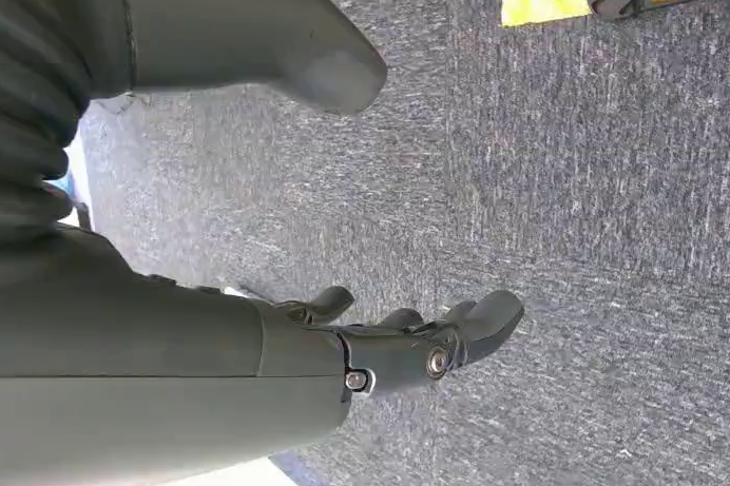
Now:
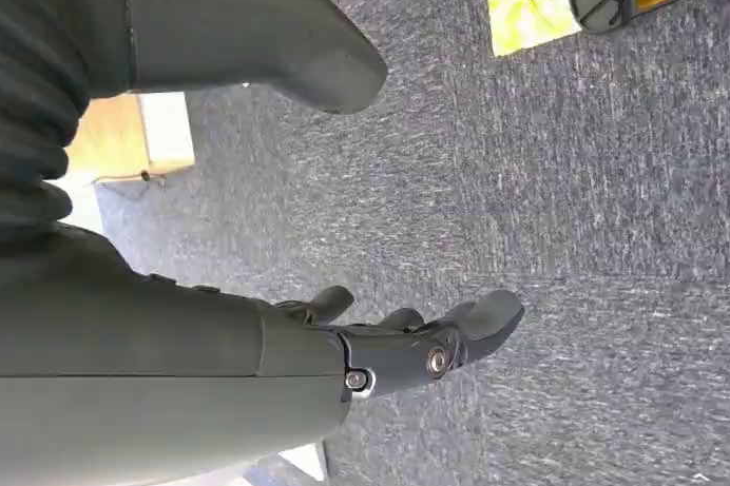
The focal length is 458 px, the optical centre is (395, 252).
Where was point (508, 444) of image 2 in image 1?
[460, 403]
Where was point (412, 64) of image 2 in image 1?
[419, 19]
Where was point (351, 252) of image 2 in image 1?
[334, 201]
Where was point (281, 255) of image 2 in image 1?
[263, 193]
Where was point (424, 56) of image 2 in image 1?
[431, 12]
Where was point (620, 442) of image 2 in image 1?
[561, 414]
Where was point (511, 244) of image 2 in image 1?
[489, 217]
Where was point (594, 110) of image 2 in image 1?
[590, 98]
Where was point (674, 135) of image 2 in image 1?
[661, 136]
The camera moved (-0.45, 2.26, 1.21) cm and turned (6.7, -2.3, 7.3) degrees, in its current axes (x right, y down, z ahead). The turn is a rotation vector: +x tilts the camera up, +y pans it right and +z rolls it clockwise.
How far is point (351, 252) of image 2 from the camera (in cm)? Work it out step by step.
In image 1: (334, 201)
Lens distortion: small
With the camera's turn undone = (334, 201) rotated by (-6.7, 2.3, -7.3) degrees = (350, 262)
Disparity in y = 262 - 252 = 10 px
Pixels from centre = 262 - 252 = 10 px
Depth = (focal length * move down - pixels from centre * move ahead) / disparity = (458 * 2.26 - 10 * 1.21) / 10 = (1035.08 - 12.1) / 10 = 1022.98 / 10 = 102.3 cm
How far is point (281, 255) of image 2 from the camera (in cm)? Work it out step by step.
In image 1: (263, 193)
Lens distortion: small
With the camera's turn undone = (263, 193) rotated by (-6.7, 2.3, -7.3) degrees = (280, 263)
Disparity in y = 263 - 255 = 8 px, too small to triangulate
Depth: about 122.9 cm
